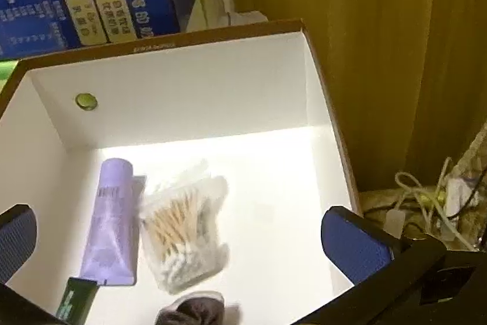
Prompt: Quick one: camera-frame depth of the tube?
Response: Its depth is about 337 mm.

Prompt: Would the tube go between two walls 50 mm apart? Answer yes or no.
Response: yes

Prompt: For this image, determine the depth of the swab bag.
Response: Estimated at 317 mm.

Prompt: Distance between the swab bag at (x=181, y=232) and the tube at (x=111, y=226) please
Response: Somewhere around 59 mm.

